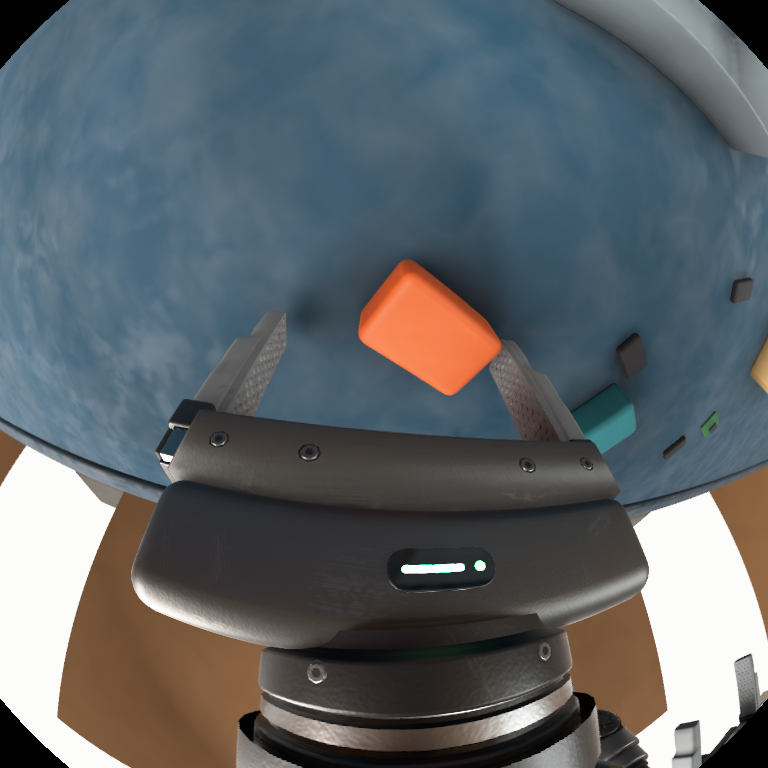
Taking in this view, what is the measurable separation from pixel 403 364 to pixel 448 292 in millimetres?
39

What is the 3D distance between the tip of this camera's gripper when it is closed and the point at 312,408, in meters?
0.078

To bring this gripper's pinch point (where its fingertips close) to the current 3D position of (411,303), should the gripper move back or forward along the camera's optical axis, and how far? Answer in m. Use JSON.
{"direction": "back", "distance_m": 0.032}

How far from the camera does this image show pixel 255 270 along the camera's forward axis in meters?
0.136

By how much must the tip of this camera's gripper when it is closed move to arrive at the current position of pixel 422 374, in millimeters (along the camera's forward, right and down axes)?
(-10, 13, 18)

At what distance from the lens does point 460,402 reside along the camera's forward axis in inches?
7.53

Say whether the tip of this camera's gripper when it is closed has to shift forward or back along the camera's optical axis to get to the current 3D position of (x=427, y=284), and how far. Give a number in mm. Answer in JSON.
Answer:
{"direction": "back", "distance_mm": 36}

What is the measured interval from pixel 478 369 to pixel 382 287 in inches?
2.36

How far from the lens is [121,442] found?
22.5 cm

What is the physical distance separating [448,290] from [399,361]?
0.134 ft

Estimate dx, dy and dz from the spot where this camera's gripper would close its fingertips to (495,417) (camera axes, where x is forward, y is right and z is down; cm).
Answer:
(4.9, 7.3, 4.6)

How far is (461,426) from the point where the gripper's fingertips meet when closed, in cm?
9.0

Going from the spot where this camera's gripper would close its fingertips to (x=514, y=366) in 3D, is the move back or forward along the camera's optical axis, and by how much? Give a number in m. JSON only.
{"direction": "back", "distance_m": 0.019}

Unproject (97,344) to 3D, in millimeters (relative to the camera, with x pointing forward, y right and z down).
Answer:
(155, -223, -31)

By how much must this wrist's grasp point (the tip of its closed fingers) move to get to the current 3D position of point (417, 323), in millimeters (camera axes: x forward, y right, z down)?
(-27, 9, -3)

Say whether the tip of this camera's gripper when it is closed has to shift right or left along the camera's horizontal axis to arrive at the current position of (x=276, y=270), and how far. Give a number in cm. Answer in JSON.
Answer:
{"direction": "left", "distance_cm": 5.9}

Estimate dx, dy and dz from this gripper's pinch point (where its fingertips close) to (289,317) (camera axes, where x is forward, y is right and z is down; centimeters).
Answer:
(0.2, -5.6, -1.4)

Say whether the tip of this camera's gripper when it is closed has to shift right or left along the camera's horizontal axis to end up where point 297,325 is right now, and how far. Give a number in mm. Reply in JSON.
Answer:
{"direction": "left", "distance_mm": 52}

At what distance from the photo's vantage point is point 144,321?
14.8cm

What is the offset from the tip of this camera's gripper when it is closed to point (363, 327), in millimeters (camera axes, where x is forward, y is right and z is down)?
(-23, -14, -2)
